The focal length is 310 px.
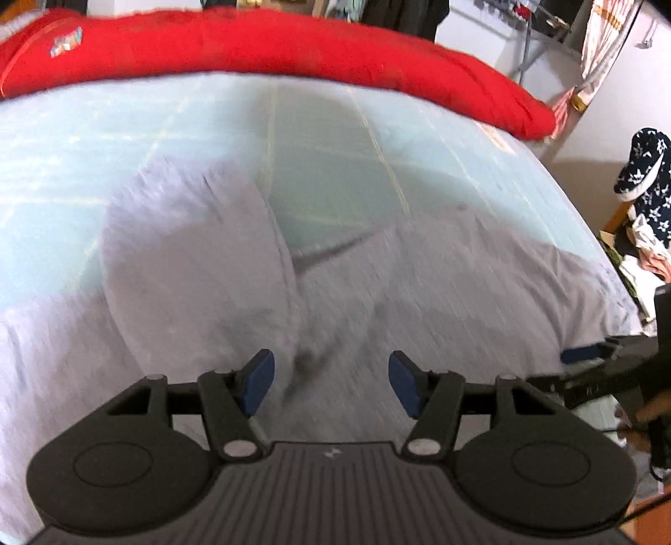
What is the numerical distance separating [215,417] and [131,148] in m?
0.397

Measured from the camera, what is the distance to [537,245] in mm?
398

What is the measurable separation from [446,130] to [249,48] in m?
0.467

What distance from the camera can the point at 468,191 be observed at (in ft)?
1.483

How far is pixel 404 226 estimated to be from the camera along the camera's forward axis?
327 mm

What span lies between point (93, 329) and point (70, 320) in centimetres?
2.5

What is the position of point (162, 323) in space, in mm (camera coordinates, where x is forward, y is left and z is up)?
(193, 120, -29)

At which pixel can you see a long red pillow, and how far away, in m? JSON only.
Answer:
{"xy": [294, 46], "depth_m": 0.533}

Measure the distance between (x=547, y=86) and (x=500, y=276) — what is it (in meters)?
2.335

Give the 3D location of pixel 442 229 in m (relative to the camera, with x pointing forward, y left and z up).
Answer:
(0.341, -0.124, 0.060)

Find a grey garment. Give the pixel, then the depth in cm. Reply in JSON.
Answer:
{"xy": [440, 285], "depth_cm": 28.6}

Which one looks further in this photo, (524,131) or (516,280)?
(524,131)

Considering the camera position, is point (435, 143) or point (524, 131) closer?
point (435, 143)

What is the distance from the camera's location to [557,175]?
1536mm

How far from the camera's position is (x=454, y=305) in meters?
0.275

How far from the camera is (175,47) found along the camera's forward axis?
1.470 ft

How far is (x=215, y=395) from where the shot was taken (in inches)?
3.44

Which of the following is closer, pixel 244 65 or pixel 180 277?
pixel 180 277

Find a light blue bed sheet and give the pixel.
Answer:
(126, 126)

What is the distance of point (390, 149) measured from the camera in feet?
1.494
